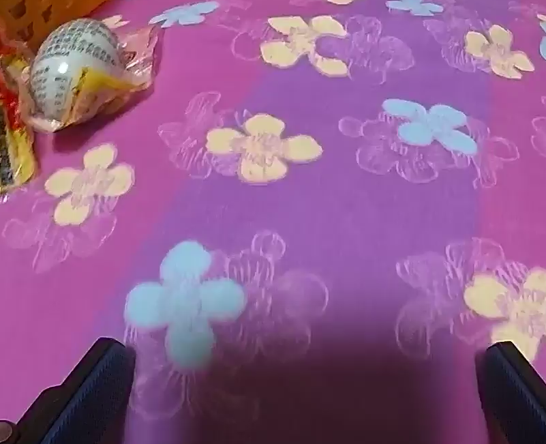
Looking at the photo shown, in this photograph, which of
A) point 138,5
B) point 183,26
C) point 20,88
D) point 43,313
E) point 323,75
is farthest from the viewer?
point 138,5

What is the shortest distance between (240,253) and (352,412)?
0.206ft

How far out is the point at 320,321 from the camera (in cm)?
12.5

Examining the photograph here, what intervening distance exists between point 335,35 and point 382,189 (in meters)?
0.098

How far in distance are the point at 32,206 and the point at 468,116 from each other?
19.7 cm

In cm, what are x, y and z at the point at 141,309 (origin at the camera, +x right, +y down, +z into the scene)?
(-4.3, 2.8, 13.0)

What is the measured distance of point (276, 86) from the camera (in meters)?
0.188

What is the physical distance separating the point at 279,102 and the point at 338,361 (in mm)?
115

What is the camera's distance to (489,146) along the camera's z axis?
16.3 cm

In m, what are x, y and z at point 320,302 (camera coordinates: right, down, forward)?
(0.014, 0.025, 0.128)

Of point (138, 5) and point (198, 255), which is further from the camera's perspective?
point (138, 5)

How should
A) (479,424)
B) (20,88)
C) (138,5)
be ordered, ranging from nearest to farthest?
(479,424)
(20,88)
(138,5)

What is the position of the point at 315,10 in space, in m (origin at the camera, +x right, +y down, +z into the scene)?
(0.024, -0.129, 0.233)

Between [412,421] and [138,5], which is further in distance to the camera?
[138,5]

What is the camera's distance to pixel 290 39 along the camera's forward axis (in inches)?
7.90

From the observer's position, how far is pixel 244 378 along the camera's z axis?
116 millimetres

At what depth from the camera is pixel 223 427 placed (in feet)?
0.355

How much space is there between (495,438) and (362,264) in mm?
71

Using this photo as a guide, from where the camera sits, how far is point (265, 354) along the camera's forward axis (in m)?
0.120

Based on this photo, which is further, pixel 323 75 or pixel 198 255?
pixel 323 75

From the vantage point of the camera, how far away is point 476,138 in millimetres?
166

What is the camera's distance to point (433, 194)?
15.0cm

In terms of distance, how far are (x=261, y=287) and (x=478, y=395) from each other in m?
0.076
